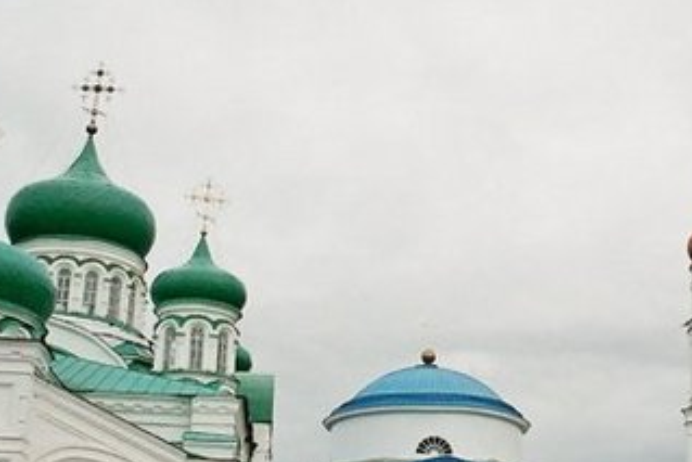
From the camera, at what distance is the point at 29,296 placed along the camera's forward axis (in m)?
30.1

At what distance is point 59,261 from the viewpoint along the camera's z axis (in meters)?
40.2

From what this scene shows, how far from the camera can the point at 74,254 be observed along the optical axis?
40.2 m

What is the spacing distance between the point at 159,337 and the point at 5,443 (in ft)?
51.8

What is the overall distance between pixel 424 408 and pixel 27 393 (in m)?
24.7

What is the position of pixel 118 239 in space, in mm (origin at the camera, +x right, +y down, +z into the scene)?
(-7386, 310, 40708)

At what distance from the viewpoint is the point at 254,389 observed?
50.2 metres

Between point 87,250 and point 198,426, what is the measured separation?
8.59m

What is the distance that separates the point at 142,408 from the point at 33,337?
229 inches

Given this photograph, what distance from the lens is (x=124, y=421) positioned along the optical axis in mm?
29464

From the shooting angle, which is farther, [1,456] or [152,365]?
[152,365]

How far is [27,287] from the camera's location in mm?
30048

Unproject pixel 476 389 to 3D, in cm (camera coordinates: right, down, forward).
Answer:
(559, 682, 5163)

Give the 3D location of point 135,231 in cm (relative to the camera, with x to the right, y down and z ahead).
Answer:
(-687, 3, 4098)

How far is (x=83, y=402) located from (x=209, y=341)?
1370cm

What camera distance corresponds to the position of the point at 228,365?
43060 millimetres

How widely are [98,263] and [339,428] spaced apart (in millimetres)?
15929

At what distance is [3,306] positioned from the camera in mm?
29577

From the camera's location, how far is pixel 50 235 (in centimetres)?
4034
